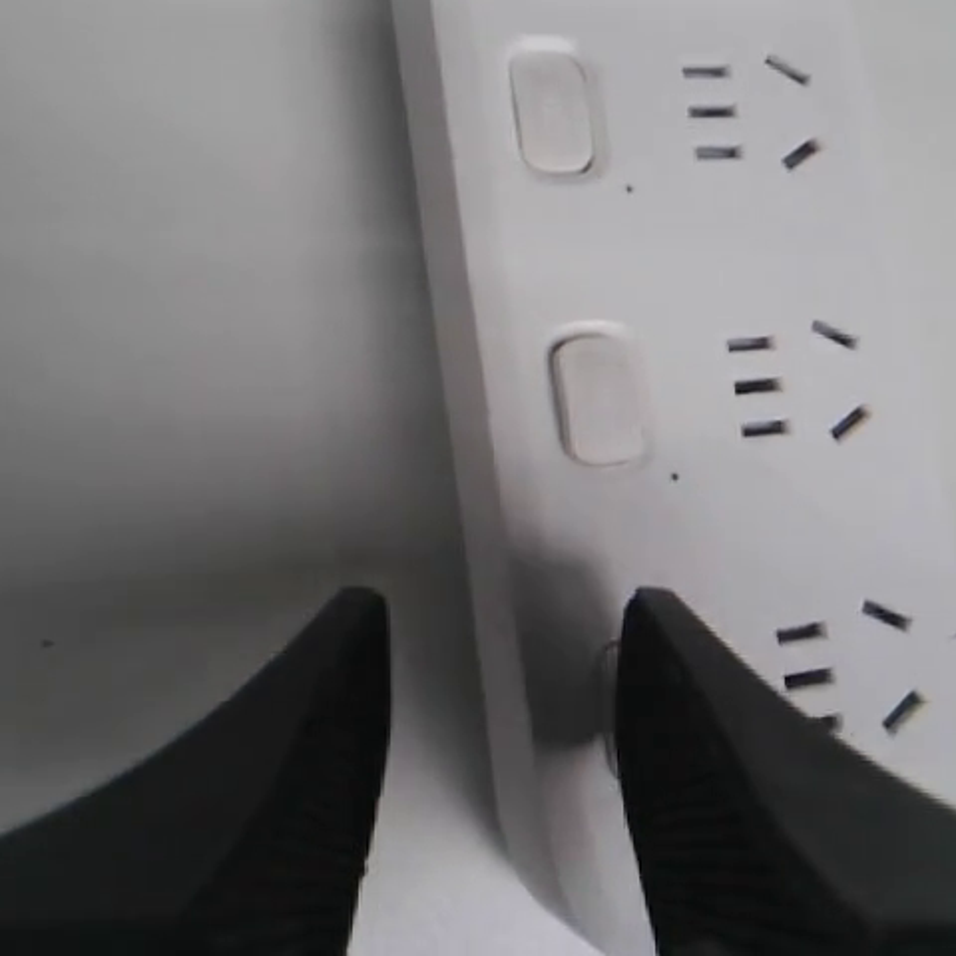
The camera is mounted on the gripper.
Tell me if the tool tip is pointed at the power strip at (678, 357) with no more than 0.029 meters of miss. Format: JSON

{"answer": false}

distance camera the power strip at (678, 357)
Report lengths in m. Format: JSON

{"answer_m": 0.138}

